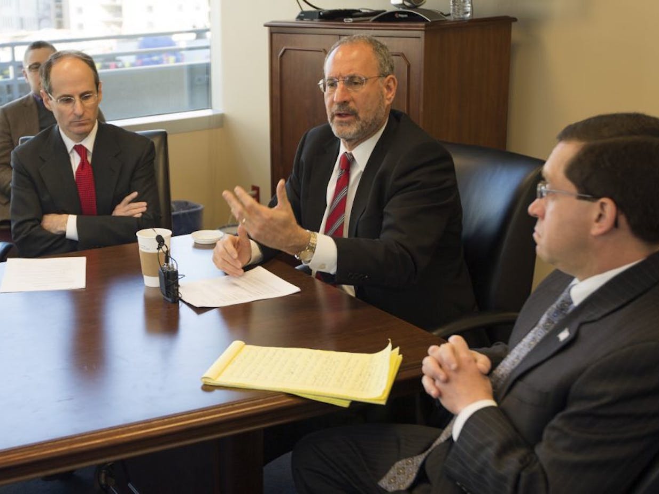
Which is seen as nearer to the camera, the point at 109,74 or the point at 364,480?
the point at 364,480

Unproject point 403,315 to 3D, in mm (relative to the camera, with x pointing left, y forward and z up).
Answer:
(-213, 2591, -197)

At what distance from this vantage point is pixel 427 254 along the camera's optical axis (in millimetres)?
2475

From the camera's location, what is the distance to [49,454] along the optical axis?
1.56 meters

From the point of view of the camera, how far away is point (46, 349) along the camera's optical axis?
2021mm

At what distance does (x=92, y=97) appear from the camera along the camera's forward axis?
3.23m

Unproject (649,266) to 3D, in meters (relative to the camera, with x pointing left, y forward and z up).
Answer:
(-0.56, 1.57, -0.03)

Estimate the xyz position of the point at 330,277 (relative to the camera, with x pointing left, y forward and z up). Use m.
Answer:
(0.00, 2.73, -0.09)

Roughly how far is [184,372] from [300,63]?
2745mm

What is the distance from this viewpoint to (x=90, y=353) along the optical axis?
1.99 meters

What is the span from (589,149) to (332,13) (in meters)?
2.81

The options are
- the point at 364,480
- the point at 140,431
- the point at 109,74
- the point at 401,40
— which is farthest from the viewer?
the point at 109,74

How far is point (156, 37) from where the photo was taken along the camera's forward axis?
560 centimetres

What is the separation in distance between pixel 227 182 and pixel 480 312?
137 inches

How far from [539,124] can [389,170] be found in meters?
1.74

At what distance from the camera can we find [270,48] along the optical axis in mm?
4495

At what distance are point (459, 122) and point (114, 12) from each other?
2498 mm

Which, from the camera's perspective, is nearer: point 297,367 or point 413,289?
point 297,367

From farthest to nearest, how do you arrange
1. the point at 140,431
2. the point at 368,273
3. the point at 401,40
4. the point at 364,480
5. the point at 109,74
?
the point at 109,74
the point at 401,40
the point at 368,273
the point at 364,480
the point at 140,431

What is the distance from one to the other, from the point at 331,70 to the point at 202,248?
69cm

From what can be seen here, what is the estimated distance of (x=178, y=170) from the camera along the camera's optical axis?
554 centimetres

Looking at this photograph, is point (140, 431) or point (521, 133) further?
point (521, 133)

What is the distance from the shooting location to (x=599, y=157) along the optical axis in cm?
156
